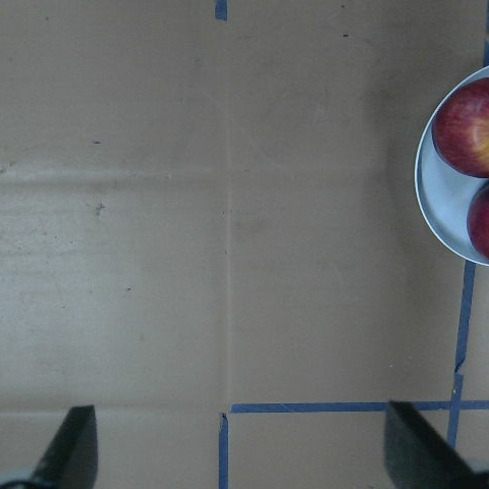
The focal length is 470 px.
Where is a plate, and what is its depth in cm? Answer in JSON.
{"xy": [446, 191], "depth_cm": 43.1}
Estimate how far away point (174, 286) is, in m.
0.458
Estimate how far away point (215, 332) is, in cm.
46.8
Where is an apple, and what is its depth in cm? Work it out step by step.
Pixel: (480, 122)
Edges: (479, 79), (479, 176)
Apparent size = 176 - 79 = 97 px
True size ~ 7.5 cm
Distance = focal length * true size / apparent size = 470 * 7.5 / 97 = 36.3 cm
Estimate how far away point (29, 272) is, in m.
0.455
